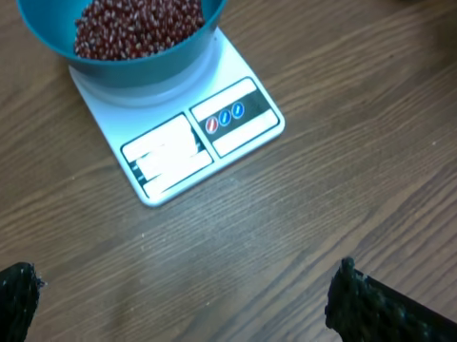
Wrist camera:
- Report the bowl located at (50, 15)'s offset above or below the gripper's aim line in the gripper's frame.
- The gripper should go 7.7 cm up.
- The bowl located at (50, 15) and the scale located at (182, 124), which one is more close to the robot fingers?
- The scale sits closer.
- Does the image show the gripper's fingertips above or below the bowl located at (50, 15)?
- In the image, the gripper's fingertips are below the bowl located at (50, 15).
